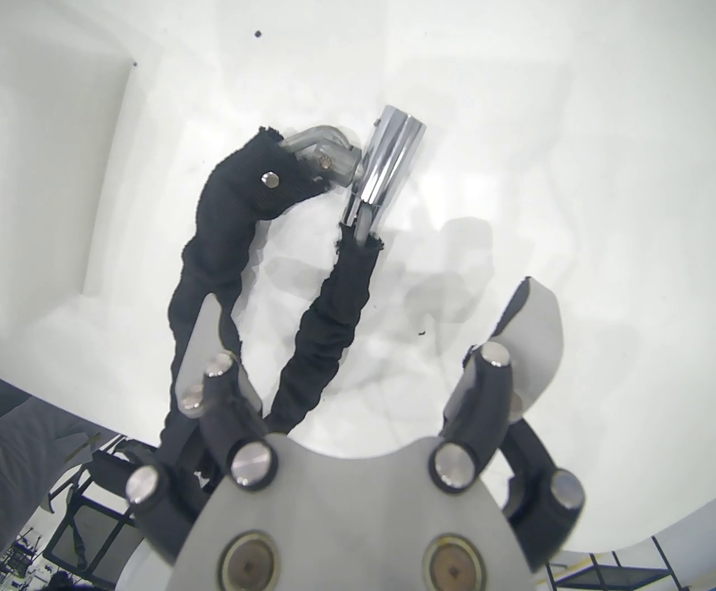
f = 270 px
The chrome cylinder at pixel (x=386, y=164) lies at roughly 102 millimeters from the camera.
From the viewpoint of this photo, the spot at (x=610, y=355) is 149 millimeters away.
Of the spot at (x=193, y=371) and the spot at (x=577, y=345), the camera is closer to the spot at (x=193, y=371).
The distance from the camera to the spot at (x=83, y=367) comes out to 211 millimeters.
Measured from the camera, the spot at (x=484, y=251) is 129 millimeters away.
